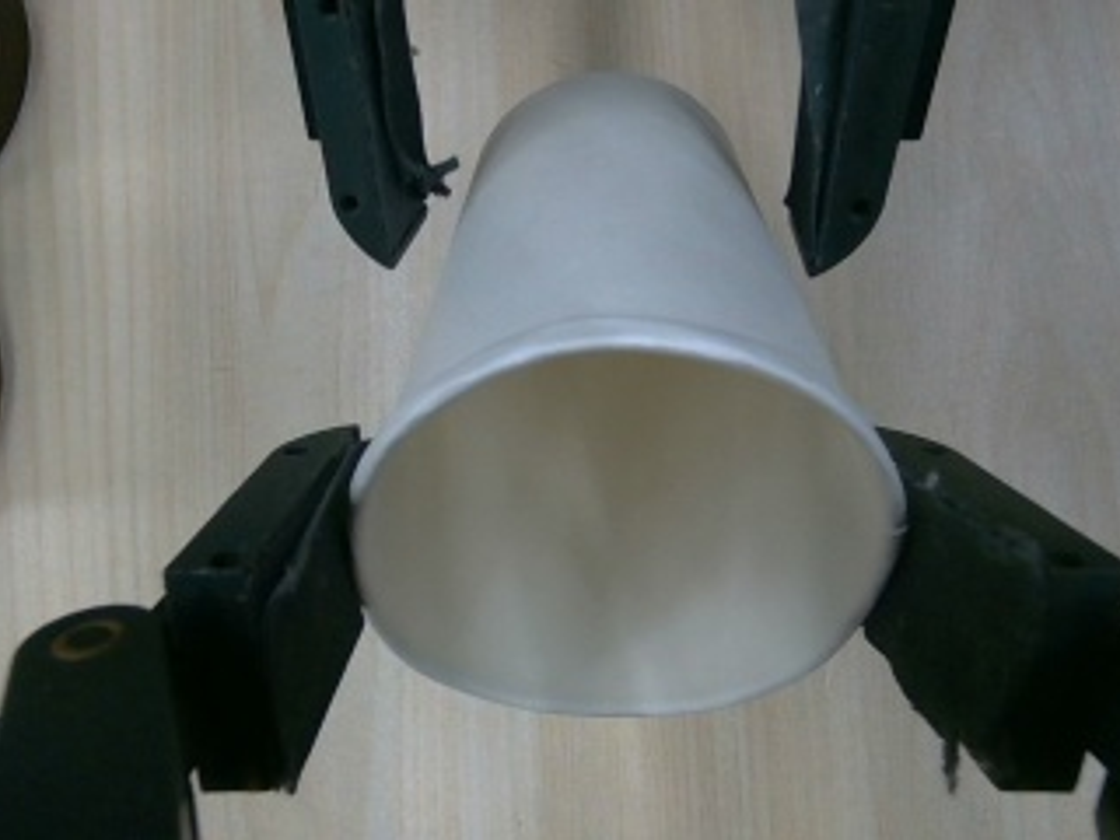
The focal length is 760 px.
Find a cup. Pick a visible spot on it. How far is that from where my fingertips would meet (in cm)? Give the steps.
Where the fingertips would meet: at (607, 470), depth ~ 11.4 cm
Cup: at (694, 596), depth ~ 9.3 cm
Forward = object depth - fingertip depth = 9.3 - 11.4 = -2.1 cm
Right of the fingertips ~ 0.9 cm
Down from the fingertips ~ 1.4 cm
Distance = sqrt(forward**2 + right**2 + down**2) = sqrt((-2.1)**2 + 0.9**2 + 1.4**2) = 2.7 cm
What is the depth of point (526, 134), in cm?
11.2
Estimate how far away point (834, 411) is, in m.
0.07
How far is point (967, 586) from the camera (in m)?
0.07
